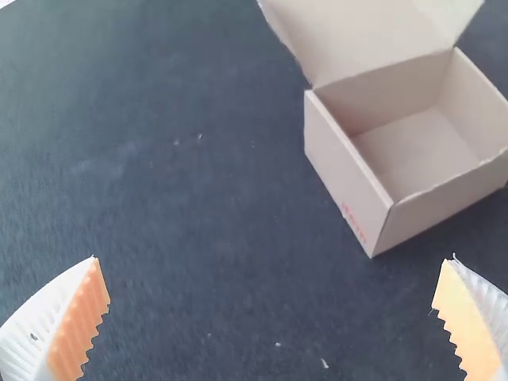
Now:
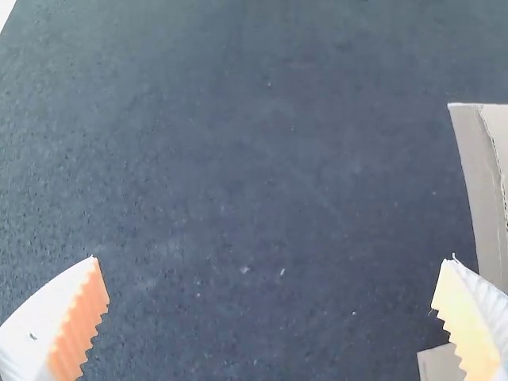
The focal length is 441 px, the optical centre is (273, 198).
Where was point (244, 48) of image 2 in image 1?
[148, 37]
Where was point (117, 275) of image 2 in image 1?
[98, 175]
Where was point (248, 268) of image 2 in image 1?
[178, 142]
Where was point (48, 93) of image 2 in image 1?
[28, 103]
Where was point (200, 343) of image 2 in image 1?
[159, 191]
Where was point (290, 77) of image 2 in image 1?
[180, 42]
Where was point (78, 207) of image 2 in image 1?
[65, 151]
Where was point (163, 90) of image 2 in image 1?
[104, 75]
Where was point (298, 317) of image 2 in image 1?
[217, 157]
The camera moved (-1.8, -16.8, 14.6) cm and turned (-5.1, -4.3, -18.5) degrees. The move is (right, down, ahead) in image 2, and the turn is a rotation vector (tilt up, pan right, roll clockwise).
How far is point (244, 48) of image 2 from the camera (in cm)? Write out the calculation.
Match in image 1: (148, 37)
Lens distortion: too large to triangulate
Depth ≈ 38.4 cm
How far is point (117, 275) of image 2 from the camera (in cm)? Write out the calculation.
Match in image 1: (98, 175)
Lens distortion: too large to triangulate
Depth ≈ 28.6 cm
